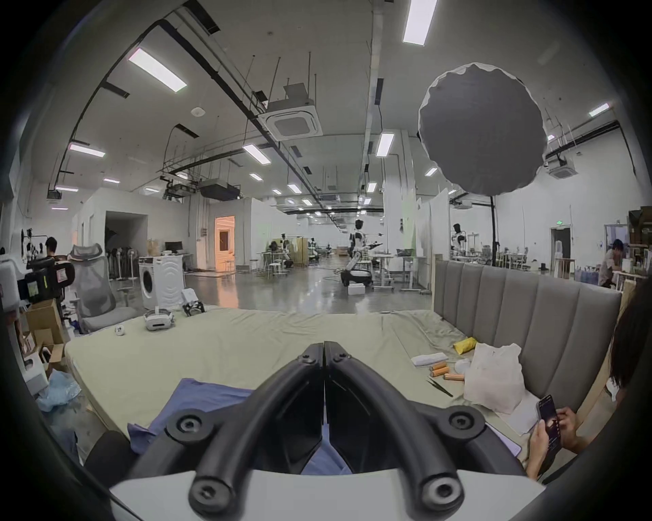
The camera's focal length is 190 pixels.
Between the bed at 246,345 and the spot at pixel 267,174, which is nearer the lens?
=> The bed at 246,345.
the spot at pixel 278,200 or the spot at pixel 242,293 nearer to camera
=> The spot at pixel 242,293.
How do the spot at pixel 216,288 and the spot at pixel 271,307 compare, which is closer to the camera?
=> The spot at pixel 271,307.
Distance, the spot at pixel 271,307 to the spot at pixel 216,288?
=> 2.15 m.
